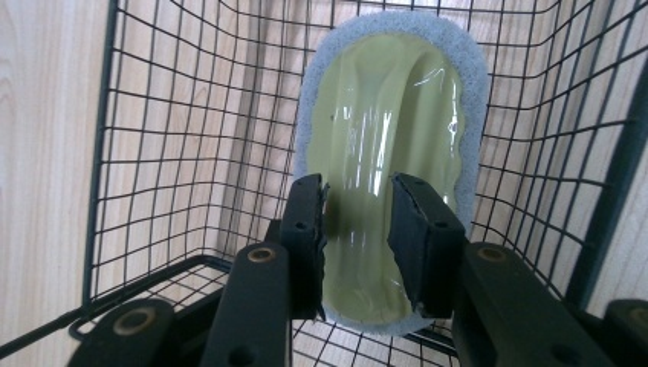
Measured in 3D, the distance from the spot at (35, 147) to the spot at (500, 243) is 30.2cm.
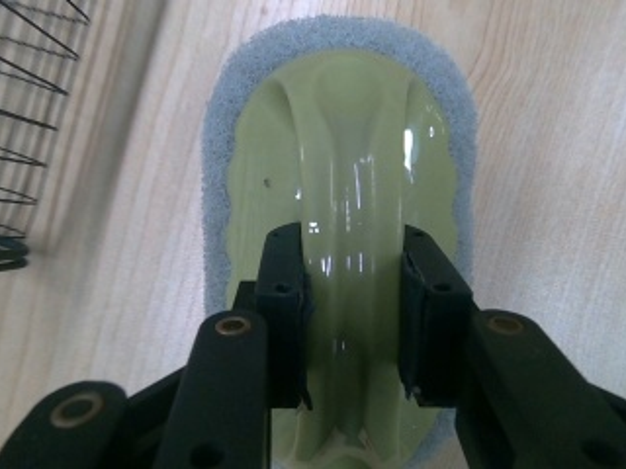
Measured in 3D, the distance from the spot at (493, 243) to the spot at (351, 122) is 9.0cm.
